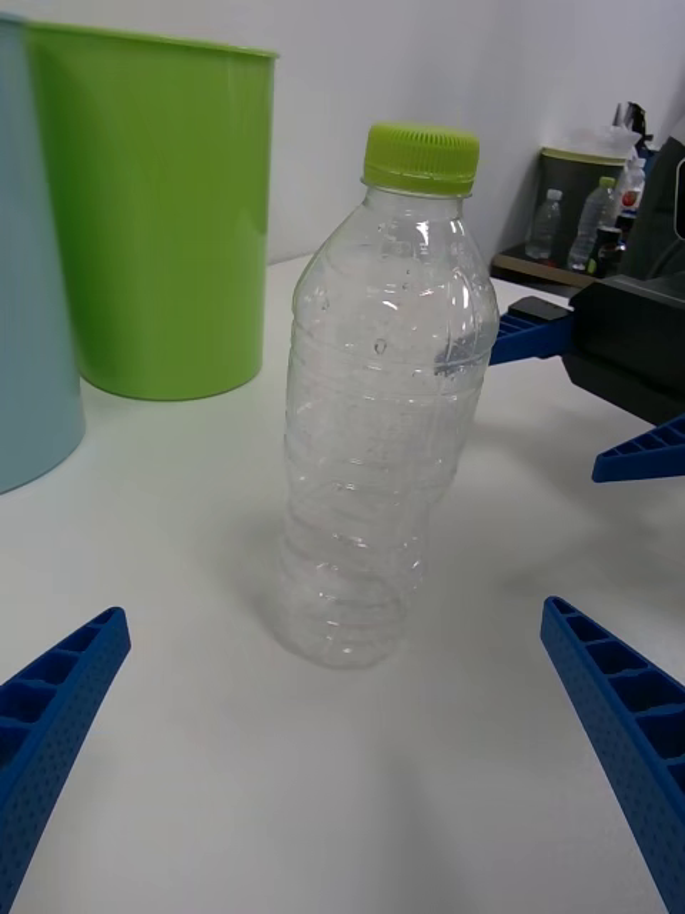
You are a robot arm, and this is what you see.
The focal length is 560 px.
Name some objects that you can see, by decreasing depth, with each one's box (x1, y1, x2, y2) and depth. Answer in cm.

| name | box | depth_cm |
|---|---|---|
| clear plastic bottle | [525, 189, 562, 260] | 139.8 |
| clear plastic bottle | [568, 177, 616, 271] | 131.4 |
| green bin | [29, 23, 275, 400] | 32.0 |
| clear plastic bottle | [274, 124, 498, 667] | 15.4 |

